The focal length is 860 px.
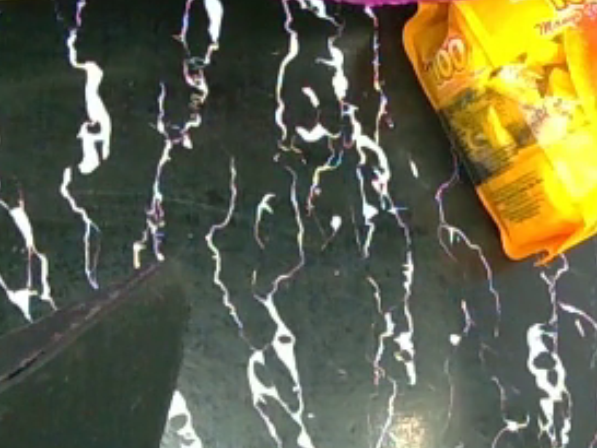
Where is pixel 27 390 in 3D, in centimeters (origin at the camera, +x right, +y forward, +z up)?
(-2.9, 9.9, -1.8)

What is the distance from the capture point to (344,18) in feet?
1.54

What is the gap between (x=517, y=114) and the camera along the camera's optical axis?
1.420 feet

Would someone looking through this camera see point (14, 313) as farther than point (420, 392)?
No

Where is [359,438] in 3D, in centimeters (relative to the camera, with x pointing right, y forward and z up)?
(3.0, 41.8, -10.3)

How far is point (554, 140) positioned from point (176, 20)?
19.8 cm

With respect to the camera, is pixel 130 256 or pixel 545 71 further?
pixel 545 71

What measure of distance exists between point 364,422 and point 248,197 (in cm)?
12.3

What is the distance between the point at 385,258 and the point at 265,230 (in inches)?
2.65

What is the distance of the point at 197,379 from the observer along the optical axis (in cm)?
39.4

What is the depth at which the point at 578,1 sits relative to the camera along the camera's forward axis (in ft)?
1.46

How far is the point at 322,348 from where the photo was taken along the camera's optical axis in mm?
422

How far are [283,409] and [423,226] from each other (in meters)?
0.12

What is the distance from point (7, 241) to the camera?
0.38 metres

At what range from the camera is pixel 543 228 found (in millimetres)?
445

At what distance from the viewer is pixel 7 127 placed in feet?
1.27

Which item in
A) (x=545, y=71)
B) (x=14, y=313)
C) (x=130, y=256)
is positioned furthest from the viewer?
(x=545, y=71)

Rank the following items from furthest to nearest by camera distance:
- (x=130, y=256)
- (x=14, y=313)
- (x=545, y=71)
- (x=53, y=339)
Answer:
(x=545, y=71), (x=130, y=256), (x=14, y=313), (x=53, y=339)

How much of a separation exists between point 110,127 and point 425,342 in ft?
0.62

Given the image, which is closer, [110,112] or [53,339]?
[53,339]

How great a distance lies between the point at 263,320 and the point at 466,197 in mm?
142

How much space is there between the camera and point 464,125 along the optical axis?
1.509 ft

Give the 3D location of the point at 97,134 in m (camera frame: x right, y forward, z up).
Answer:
(-0.088, 0.401, 0.041)
